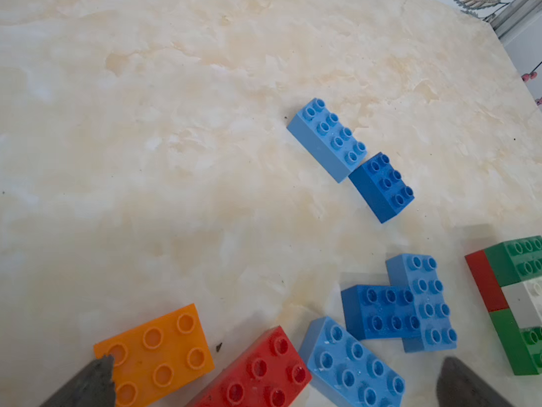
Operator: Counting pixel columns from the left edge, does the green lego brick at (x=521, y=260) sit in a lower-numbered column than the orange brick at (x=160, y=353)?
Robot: No.
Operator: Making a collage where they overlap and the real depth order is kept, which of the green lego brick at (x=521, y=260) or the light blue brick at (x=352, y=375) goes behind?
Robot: The green lego brick.
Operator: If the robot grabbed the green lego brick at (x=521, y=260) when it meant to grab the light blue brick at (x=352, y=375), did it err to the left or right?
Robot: Right.
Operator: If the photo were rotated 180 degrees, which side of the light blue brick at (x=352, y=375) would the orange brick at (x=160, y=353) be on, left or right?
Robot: Right.
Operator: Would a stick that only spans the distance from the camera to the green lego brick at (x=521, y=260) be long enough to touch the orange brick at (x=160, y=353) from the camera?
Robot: Yes.
